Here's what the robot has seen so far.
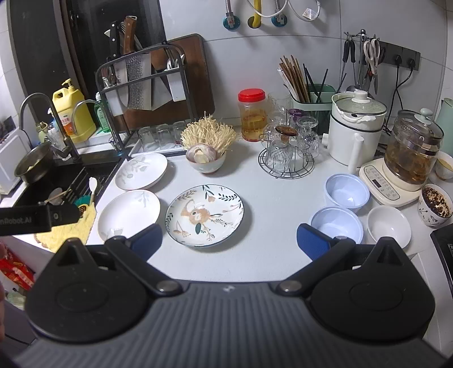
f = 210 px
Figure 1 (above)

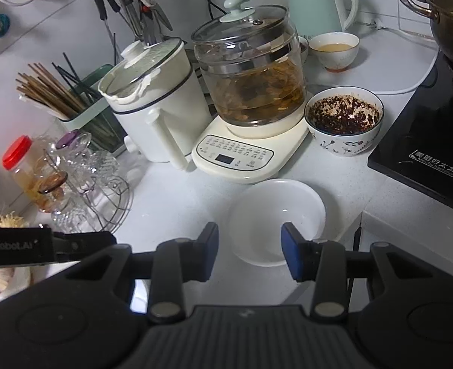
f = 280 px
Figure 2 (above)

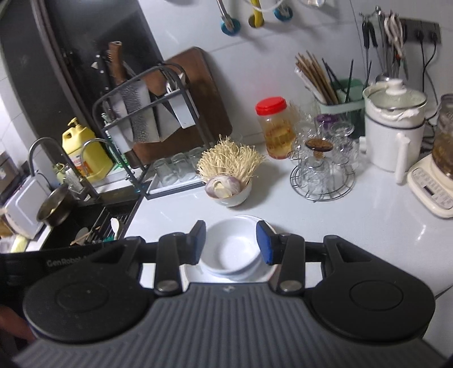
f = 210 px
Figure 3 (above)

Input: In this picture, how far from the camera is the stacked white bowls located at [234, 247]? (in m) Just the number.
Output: 0.388
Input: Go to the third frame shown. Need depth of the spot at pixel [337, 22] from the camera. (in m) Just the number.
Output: 0.438
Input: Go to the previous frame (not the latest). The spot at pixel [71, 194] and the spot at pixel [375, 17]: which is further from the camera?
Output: spot at pixel [375, 17]
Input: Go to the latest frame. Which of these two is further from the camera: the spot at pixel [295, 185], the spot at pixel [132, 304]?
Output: spot at pixel [295, 185]
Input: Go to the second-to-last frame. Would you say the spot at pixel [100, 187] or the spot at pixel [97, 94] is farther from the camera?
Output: spot at pixel [97, 94]
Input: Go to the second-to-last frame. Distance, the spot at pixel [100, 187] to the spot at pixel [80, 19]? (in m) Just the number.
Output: 0.403
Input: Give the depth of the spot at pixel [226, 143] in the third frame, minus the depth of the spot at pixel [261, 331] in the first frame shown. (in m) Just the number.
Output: 0.518
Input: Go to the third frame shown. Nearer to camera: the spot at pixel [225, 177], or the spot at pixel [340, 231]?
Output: spot at pixel [340, 231]
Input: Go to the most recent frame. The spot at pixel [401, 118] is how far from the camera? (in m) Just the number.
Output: 0.320
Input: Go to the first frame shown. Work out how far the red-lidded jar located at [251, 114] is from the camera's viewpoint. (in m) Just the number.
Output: 0.687
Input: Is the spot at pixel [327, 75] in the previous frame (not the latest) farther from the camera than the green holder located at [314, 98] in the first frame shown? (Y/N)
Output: N
